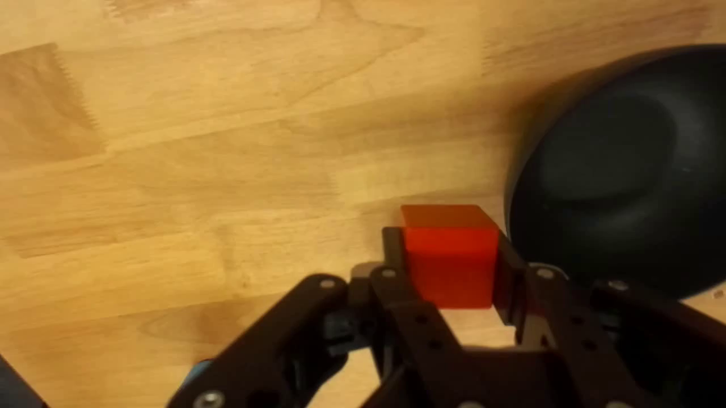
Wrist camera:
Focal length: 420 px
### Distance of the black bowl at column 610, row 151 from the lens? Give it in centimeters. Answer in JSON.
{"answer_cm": 28.8}

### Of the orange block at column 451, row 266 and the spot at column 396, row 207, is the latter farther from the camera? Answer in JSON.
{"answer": true}

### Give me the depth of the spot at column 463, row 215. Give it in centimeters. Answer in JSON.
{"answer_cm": 16.9}

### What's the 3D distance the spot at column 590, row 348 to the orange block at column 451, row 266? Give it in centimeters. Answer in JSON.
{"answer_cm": 6.5}

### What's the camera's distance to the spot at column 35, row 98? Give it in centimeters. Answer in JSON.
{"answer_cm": 28.6}

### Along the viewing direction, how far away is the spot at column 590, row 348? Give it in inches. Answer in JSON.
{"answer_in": 3.4}

